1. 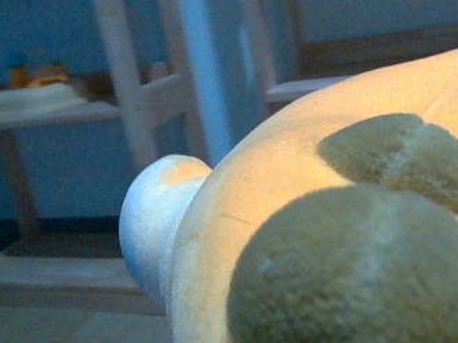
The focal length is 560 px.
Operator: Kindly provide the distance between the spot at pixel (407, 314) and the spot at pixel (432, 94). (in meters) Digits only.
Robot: 0.08
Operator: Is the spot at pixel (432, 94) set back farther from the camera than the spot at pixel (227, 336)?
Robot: yes
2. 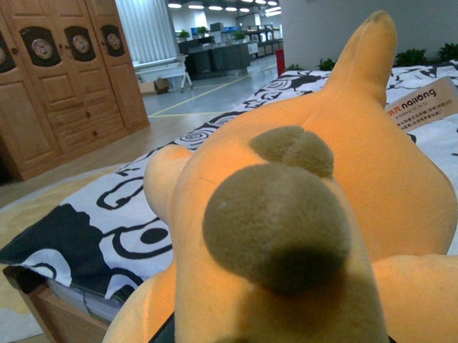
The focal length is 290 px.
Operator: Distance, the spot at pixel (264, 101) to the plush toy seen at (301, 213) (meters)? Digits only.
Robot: 0.95
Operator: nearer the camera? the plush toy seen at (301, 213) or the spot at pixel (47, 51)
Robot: plush toy seen at (301, 213)
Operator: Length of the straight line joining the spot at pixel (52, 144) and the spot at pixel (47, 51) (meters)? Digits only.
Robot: 0.83
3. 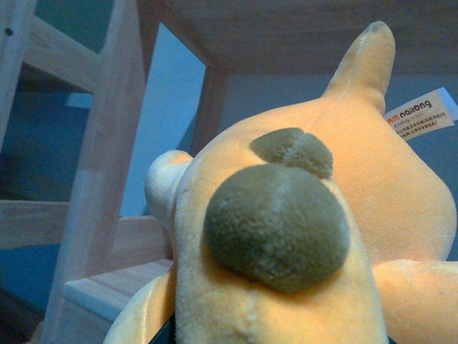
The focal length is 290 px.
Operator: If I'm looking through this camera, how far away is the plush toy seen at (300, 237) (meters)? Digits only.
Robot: 0.06
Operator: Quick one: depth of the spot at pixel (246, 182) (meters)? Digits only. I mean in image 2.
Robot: 0.07
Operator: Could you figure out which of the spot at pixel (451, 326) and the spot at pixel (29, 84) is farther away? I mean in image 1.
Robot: spot at pixel (29, 84)
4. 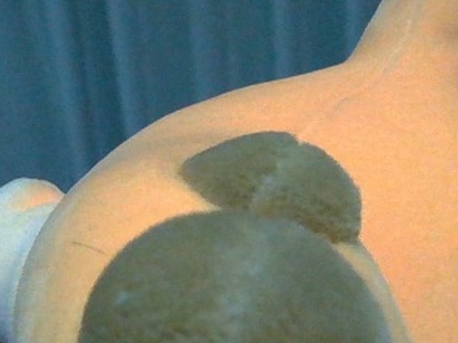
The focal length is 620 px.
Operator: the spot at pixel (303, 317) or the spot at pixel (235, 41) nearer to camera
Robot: spot at pixel (303, 317)
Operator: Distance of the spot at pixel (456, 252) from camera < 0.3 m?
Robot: yes
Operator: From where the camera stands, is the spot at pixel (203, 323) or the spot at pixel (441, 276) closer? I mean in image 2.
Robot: spot at pixel (203, 323)
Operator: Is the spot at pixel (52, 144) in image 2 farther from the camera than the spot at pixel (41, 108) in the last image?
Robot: yes
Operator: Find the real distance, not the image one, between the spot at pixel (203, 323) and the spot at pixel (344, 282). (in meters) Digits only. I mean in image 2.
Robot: 0.03
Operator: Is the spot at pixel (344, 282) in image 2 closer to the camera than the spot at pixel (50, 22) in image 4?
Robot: yes
